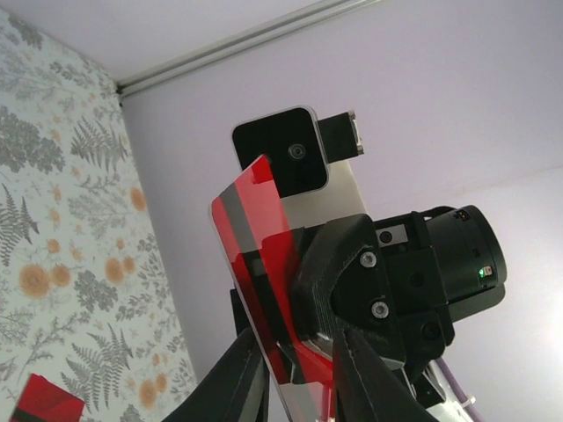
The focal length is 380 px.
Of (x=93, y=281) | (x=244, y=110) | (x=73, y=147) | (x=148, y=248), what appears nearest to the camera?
(x=93, y=281)

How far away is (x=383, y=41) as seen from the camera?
2.415ft

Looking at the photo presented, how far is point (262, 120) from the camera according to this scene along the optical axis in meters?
0.183

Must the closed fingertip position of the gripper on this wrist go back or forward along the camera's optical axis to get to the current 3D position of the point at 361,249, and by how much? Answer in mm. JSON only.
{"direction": "forward", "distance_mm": 55}

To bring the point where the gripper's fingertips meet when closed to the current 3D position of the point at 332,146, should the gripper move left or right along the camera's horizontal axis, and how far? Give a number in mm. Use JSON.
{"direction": "right", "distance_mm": 21}

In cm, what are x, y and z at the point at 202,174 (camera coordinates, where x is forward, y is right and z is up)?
(80.6, -16.4, 7.7)

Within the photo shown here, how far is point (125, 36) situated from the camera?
0.678 meters

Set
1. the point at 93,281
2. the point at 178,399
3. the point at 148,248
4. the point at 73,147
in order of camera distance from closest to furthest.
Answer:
1. the point at 93,281
2. the point at 73,147
3. the point at 178,399
4. the point at 148,248

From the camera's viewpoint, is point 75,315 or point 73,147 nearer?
point 75,315

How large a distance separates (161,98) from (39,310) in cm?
51.8

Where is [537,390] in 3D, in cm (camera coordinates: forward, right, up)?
(67.0, 46.5, -32.7)

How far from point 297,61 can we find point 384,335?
2.336 ft

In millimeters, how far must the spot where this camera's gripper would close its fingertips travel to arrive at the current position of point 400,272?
93

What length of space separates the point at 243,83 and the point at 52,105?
0.355m

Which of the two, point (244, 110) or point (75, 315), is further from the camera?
point (244, 110)

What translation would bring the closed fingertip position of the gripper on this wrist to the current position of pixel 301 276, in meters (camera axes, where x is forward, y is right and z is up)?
(0.017, 0.001, 0.015)

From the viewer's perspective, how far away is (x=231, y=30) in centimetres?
75.0

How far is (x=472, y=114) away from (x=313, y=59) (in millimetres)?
327

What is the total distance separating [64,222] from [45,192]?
0.157 feet

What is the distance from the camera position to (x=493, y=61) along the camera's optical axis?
27.35 inches

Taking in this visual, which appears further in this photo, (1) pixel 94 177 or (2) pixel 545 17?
(2) pixel 545 17

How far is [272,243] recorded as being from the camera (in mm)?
105

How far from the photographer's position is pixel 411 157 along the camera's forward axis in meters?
0.723

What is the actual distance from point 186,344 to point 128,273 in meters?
0.203

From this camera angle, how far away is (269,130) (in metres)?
0.184

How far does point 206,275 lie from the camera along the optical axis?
800mm

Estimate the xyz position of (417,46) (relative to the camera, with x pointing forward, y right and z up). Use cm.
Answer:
(72.3, 26.4, 31.9)
